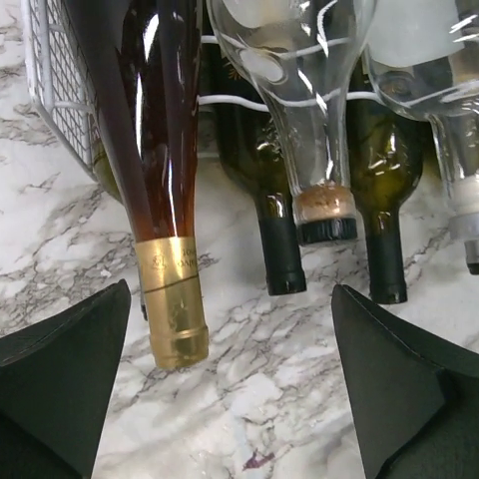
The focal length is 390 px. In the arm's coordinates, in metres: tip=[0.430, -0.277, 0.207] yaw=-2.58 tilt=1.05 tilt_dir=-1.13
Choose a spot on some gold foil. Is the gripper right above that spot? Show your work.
Gold foil: at (168, 259)
Spot straight below the gripper: (197, 302)
Error right in the image: about -0.023 m
Error up in the image: about 0.017 m
Image right, in the arm's axes = (cos(yaw), sin(yaw)) = (cos(-2.58), sin(-2.58)) = (-0.846, -0.533)
Image up, in the arm's axes = (-sin(yaw), cos(yaw)) = (0.533, -0.846)
Move = error right * image right + error up * image up = -0.023 * (-0.846, -0.533) + 0.017 * (0.533, -0.846) = (0.029, -0.002) m
Goal = tip + move = (0.430, -0.277) + (0.029, -0.002) = (0.459, -0.279) m
Distance to move = sqrt(0.029^2 + (-0.002)^2) = 0.029 m
Lined up (within 0.02 m)? 0.029 >= 0.02, so no
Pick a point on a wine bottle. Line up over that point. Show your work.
Wine bottle: at (139, 45)
Spot straight below the gripper: (197, 302)
Error right in the image: about -0.040 m
Error up in the image: about 0.110 m
Image right, in the arm's axes = (cos(yaw), sin(yaw)) = (cos(-2.58), sin(-2.58)) = (-0.846, -0.533)
Image up, in the arm's axes = (-sin(yaw), cos(yaw)) = (0.533, -0.846)
Move = error right * image right + error up * image up = -0.040 * (-0.846, -0.533) + 0.110 * (0.533, -0.846) = (0.092, -0.072) m
Goal = tip + move = (0.430, -0.277) + (0.092, -0.072) = (0.522, -0.349) m
Distance to move = sqrt(0.092^2 + (-0.072)^2) = 0.117 m
Lined up before moving (within 0.02 m)? 0.117 >= 0.02, so no
